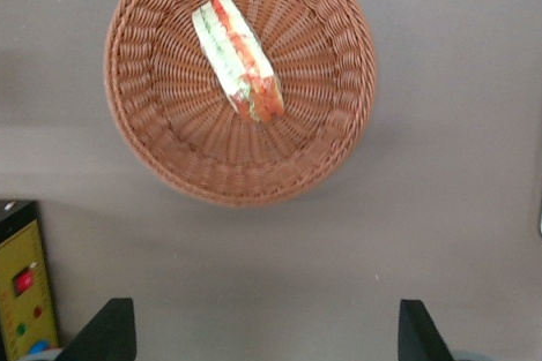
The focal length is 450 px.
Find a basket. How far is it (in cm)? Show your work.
Pixel: (156, 144)
Edge pixels: (104, 69), (375, 69)
Apparent span = 375 - 104 = 271 px
Actual span ~ 29.1 cm
Distance from the camera = focal length * actual span / apparent span = 450 * 29.1 / 271 = 48.3 cm
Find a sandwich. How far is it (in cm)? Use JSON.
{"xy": [237, 57], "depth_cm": 43.3}
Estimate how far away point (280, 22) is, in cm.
51.2
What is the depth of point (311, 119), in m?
0.541
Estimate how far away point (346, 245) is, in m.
0.601
